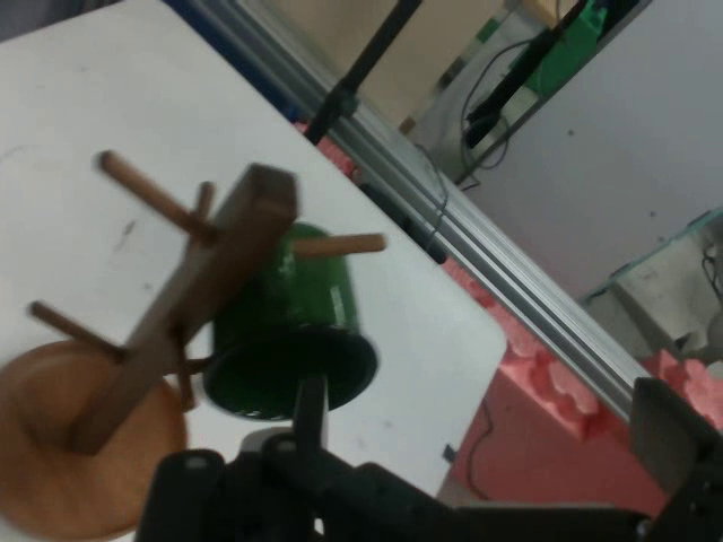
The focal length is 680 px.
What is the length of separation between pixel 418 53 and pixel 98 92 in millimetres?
449

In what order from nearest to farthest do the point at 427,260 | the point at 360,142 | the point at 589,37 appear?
the point at 427,260
the point at 360,142
the point at 589,37

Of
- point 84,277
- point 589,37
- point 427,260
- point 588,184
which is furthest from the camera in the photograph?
point 589,37

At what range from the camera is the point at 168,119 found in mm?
720

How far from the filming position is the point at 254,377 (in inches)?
15.07

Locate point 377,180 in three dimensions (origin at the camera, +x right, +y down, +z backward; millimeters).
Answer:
(24, -135, -1021)

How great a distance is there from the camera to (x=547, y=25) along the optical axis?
3.218 ft

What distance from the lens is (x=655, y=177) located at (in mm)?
1067

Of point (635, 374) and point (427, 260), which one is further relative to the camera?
point (635, 374)

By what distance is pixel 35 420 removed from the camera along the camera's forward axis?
48.5 cm

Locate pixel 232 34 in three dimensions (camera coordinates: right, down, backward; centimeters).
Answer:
(-18.9, -34.5, -100.2)

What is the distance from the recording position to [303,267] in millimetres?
345

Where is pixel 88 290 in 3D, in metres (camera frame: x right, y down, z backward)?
(-0.226, 0.017, -0.569)

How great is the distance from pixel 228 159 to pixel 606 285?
0.752 m

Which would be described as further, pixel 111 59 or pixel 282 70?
pixel 282 70

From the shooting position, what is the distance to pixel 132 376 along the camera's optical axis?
0.404m

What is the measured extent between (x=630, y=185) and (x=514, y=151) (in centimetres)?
19.2

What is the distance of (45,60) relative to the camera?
2.205ft

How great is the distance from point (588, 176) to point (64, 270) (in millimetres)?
837

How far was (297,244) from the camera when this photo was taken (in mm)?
322

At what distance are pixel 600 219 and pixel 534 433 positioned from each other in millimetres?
408

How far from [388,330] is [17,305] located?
35.8 cm

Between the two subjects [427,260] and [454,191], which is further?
[454,191]
